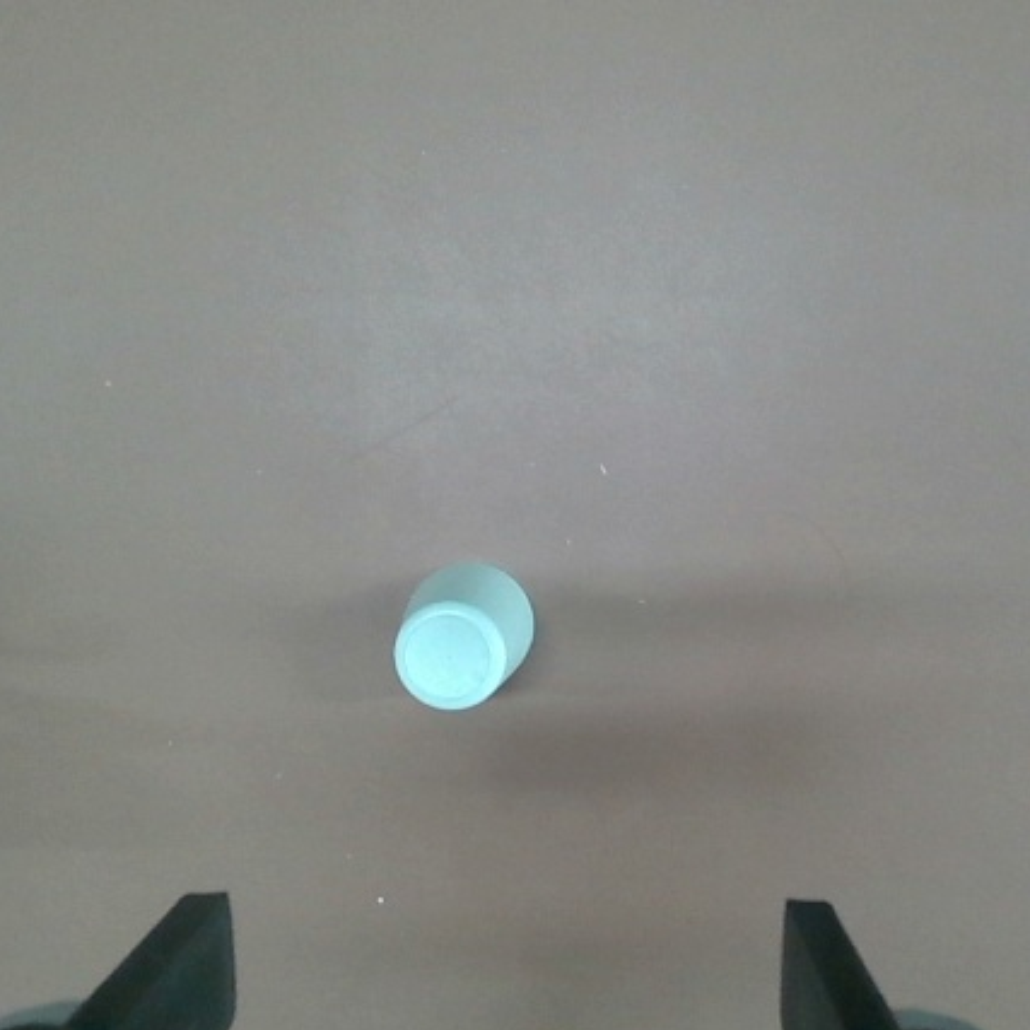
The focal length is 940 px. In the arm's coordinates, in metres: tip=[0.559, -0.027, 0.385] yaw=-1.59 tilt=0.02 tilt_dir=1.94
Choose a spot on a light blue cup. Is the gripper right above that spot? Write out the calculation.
Light blue cup: pixel (469, 625)
Spot straight below the gripper: (566, 604)
Error right in the image ≈ -0.046 m
Error up in the image ≈ 0.003 m
Image right, in the arm's axes = (cos(yaw), sin(yaw)) = (cos(-1.59), sin(-1.59)) = (-0.019, -1.000)
Image up, in the arm's axes = (-sin(yaw), cos(yaw)) = (1.000, -0.019)
Move = error right × image right + error up × image up = -0.046 × (-0.019, -1.000) + 0.003 × (1.000, -0.019) = (0.004, 0.046) m
New position = tip + move = (0.559, -0.027) + (0.004, 0.046) = (0.563, 0.019) m
Length of the move = √(0.004² + 0.046²) = 0.046 m
Lined up (within 0.02 m)? 0.046 ≥ 0.02, so no
